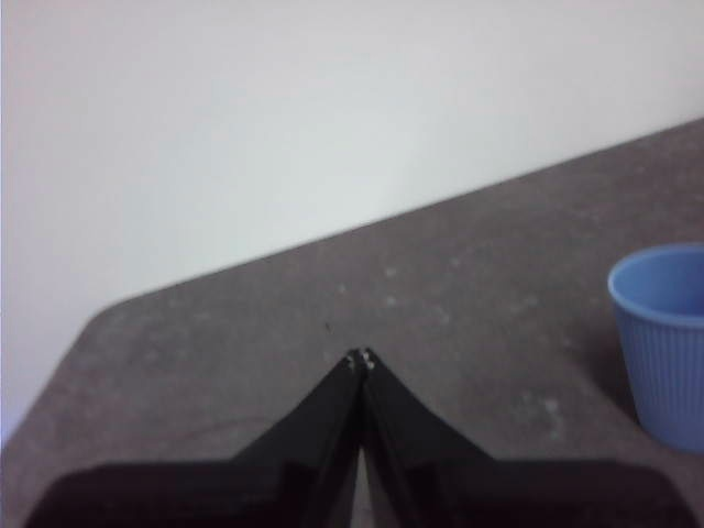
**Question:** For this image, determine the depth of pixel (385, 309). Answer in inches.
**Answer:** ~21.6 inches.

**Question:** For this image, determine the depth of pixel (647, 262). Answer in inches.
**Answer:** ~12.4 inches.

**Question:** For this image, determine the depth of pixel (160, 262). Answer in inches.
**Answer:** ~30.2 inches.

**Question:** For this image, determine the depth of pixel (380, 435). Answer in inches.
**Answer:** ~3.6 inches.

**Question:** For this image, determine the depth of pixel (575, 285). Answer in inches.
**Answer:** ~19.6 inches.

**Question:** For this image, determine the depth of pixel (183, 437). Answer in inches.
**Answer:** ~17.4 inches.

